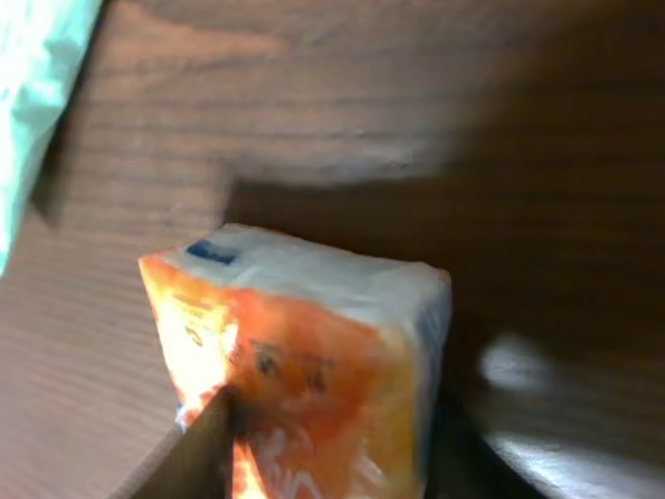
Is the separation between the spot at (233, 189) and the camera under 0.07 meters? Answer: no
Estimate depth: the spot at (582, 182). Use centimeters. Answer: 7.4
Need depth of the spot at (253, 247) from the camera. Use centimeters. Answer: 9.5
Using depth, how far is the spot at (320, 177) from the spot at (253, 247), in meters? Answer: 0.018
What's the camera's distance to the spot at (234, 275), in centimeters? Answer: 8.5
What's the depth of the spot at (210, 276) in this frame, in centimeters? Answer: 8.6
